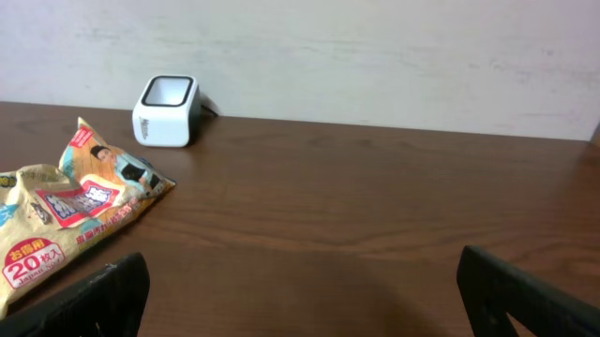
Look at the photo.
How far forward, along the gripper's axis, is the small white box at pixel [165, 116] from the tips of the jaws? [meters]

Approx. 0.379 meters

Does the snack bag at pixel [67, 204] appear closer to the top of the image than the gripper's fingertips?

Yes

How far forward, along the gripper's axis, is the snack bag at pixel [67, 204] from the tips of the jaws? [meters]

Approx. 0.184 meters

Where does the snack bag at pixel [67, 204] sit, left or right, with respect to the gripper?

Left

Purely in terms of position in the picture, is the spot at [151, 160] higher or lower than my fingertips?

Higher

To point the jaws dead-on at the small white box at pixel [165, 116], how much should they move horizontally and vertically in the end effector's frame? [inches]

8.0 inches to the left and 2.0 inches down

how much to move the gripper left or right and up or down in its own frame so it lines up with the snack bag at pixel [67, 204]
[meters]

0.230 meters to the left and 0.087 meters down

